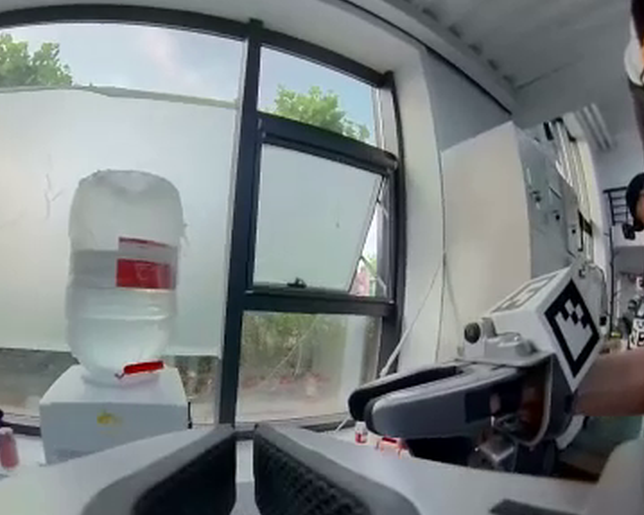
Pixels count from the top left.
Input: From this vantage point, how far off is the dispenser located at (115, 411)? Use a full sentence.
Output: Seen from the camera, the dispenser located at (115, 411) lies at a depth of 14.2 inches.
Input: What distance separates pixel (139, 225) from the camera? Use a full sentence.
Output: The distance between the lens and pixel (139, 225) is 18.5 inches.
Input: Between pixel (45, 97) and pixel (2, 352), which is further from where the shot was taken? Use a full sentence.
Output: Between pixel (2, 352) and pixel (45, 97), the greater distance from the camera belongs to pixel (45, 97).
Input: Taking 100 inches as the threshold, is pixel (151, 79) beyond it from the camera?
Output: No
